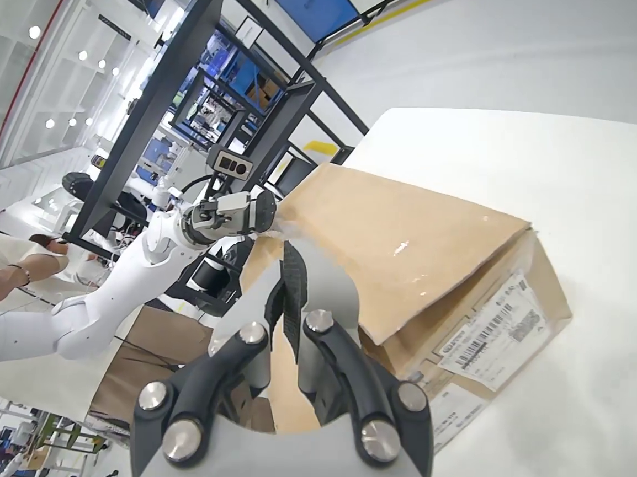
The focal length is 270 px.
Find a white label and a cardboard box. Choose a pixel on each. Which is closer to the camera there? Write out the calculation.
White label: pixel (509, 328), depth ≈ 19.5 cm
Cardboard box: pixel (460, 292), depth ≈ 17.0 cm
Comparison: 17.0 < 19.5
Answer: cardboard box
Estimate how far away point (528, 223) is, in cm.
15.4
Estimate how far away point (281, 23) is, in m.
3.19
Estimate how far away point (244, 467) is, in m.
0.06
